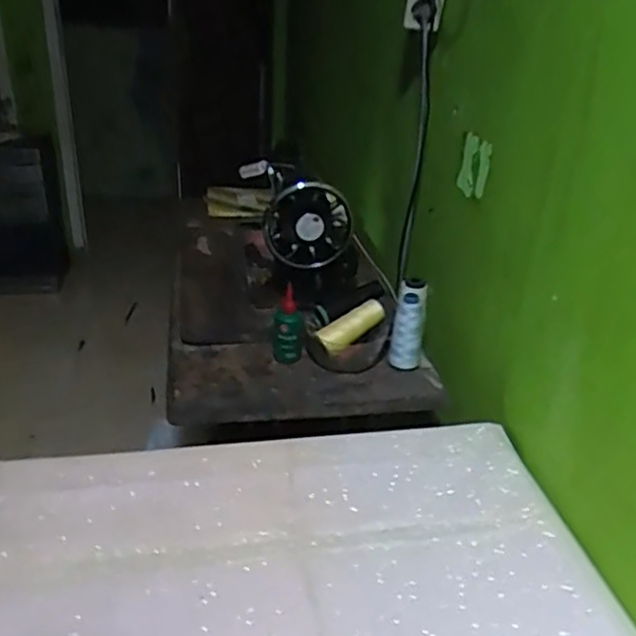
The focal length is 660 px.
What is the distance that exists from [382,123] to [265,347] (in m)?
0.520

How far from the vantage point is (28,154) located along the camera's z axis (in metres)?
2.315

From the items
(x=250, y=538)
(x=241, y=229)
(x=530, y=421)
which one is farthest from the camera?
(x=241, y=229)

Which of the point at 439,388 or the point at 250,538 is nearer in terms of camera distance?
the point at 250,538

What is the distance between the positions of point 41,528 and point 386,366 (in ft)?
1.602

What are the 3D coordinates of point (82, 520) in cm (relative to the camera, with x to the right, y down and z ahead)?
(-24.4, 21.0, 68.1)

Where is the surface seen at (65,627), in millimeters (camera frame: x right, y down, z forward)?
(-219, 268, 569)

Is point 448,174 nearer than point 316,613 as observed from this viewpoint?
No

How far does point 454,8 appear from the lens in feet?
2.884

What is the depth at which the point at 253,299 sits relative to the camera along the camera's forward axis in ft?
3.377

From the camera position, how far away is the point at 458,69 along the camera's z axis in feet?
2.968

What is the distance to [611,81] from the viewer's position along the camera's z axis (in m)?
0.587

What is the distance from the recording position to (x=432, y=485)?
73.2cm

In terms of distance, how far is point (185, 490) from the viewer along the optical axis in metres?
0.712

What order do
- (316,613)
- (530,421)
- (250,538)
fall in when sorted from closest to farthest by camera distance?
(316,613) < (250,538) < (530,421)

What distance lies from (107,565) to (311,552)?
0.198 meters

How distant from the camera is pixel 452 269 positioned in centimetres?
98.8

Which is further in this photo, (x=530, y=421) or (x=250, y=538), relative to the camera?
(x=530, y=421)

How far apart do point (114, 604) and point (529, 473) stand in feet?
1.532

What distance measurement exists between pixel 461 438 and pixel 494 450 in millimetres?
41

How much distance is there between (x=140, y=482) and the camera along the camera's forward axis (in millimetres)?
719

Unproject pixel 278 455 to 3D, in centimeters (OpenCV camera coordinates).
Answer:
(-4.5, 16.0, 76.0)

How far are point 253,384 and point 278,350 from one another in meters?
0.066
